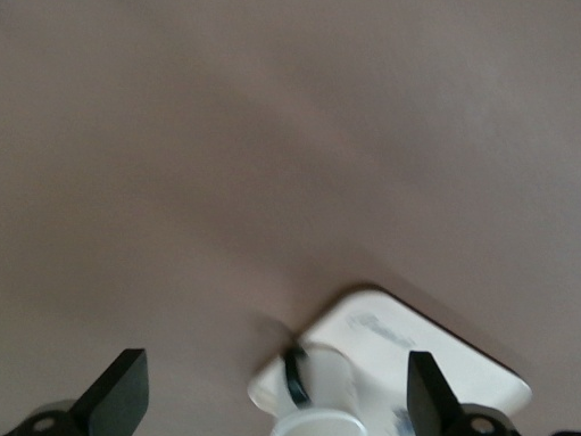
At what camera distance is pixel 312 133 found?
0.366 metres

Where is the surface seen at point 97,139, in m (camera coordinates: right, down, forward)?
(-0.157, -0.064, 0.360)

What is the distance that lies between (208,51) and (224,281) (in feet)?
0.727

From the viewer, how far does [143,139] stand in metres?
0.362

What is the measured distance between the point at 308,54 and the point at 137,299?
293 millimetres

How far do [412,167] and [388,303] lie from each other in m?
0.157

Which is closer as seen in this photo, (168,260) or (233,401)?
(168,260)

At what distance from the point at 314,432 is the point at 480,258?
25.1 centimetres

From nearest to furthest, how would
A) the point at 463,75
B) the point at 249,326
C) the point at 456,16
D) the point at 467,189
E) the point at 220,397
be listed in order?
the point at 456,16 → the point at 463,75 → the point at 467,189 → the point at 249,326 → the point at 220,397

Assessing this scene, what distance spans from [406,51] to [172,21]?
0.578 feet

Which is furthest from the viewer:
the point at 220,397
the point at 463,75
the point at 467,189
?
the point at 220,397

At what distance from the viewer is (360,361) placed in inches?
20.43

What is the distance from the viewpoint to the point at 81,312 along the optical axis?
456mm

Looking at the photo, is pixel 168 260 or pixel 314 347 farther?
pixel 314 347

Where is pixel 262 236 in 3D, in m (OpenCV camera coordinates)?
(-0.027, 0.017, 0.418)

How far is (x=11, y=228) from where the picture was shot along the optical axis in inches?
15.73

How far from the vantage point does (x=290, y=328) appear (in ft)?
1.592

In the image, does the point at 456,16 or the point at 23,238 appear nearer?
the point at 456,16

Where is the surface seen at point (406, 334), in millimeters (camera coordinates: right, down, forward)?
(131, 131, 497)

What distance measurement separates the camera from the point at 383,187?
396 mm

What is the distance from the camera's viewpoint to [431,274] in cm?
45.4

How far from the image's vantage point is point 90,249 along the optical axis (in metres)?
0.417

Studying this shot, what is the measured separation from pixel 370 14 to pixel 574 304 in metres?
0.400
